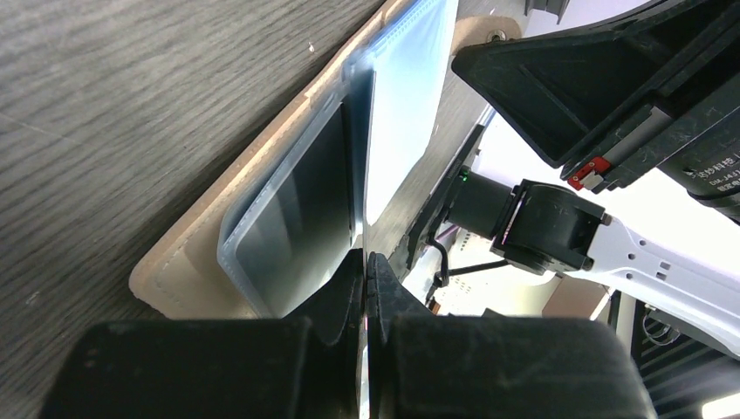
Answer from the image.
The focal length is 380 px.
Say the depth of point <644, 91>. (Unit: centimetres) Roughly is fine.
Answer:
16 centimetres, roughly.
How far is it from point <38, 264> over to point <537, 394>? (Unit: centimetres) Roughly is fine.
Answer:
I'd say 7 centimetres.
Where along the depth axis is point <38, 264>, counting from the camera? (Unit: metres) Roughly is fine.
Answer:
I'd estimate 0.06 metres.
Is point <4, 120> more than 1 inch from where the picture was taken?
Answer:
Yes
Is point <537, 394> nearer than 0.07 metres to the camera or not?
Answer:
Yes
